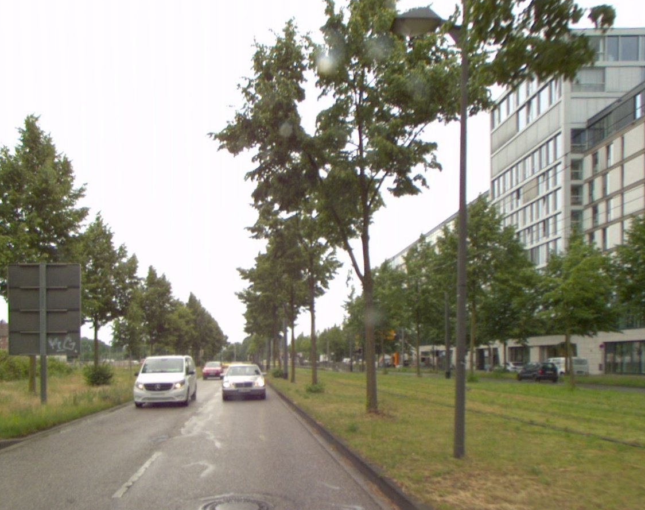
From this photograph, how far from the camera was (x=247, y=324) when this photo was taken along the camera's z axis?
60.6 meters

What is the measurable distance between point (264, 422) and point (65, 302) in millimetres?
8271

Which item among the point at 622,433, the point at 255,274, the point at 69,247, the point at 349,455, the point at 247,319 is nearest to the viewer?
the point at 349,455

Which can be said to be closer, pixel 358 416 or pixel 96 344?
pixel 358 416

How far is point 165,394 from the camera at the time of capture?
16.8 m

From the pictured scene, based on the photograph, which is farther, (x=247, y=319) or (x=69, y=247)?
(x=247, y=319)

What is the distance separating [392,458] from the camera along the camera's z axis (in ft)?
24.0

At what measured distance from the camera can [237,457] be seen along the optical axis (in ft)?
27.2

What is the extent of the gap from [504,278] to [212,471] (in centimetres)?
2782

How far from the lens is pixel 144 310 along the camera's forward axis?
4751 centimetres

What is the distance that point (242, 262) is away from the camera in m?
31.8

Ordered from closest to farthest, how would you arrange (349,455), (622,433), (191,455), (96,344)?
(349,455) < (191,455) < (622,433) < (96,344)

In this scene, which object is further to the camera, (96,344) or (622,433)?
(96,344)

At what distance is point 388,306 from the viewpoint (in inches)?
2052

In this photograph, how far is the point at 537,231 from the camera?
72844 millimetres

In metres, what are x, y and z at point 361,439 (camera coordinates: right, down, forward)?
(0.64, 3.24, 9.00)

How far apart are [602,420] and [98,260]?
86.9ft

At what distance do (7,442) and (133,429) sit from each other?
11.0 ft

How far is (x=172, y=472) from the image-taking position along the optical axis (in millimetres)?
7164

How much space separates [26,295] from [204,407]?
278 inches

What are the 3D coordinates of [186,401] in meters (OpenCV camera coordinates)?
(-4.82, 5.02, 17.22)

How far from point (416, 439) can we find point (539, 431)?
3.03 m

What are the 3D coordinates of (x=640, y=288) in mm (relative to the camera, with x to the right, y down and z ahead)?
(18829, 2394, 35207)
